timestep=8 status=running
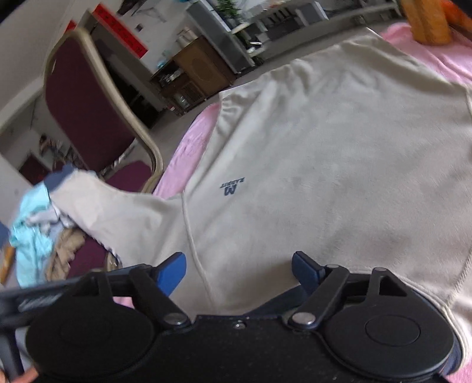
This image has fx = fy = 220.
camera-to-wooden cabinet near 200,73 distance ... 189.8 centimetres
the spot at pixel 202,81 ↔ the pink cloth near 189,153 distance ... 195.7 centimetres
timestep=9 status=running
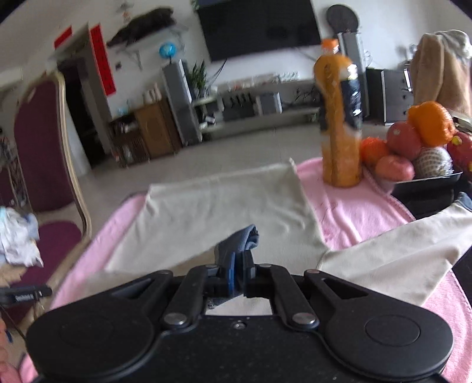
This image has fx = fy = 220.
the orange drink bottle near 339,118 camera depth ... 33.3 centimetres
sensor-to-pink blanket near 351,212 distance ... 33.9 centimetres
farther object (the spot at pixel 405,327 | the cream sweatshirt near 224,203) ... the cream sweatshirt near 224,203
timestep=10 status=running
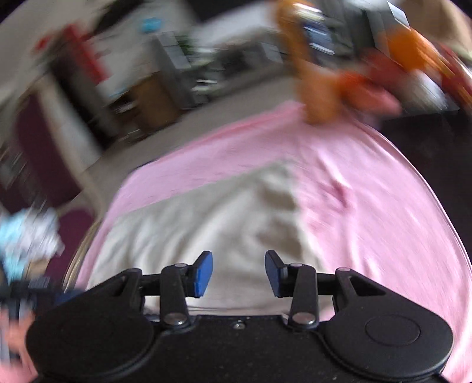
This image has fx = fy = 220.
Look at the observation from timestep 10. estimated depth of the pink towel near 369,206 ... 23.8 centimetres
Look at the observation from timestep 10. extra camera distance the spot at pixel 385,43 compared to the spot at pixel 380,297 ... 20.2 centimetres
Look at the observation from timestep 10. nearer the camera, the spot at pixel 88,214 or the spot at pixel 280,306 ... the spot at pixel 280,306
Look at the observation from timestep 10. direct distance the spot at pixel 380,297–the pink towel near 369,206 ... 21.3 centimetres
